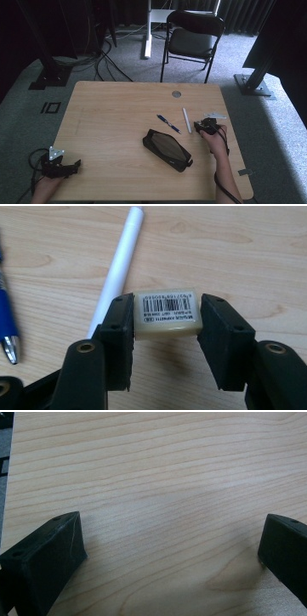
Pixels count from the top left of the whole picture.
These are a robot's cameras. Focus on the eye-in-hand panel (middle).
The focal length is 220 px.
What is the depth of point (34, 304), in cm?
14.9
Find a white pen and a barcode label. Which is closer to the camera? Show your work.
White pen: at (121, 265), depth ~ 15.0 cm
Barcode label: at (169, 313), depth ~ 8.8 cm
Comparison: 8.8 < 15.0
Closer: barcode label
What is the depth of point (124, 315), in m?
0.079
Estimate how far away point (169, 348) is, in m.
0.129
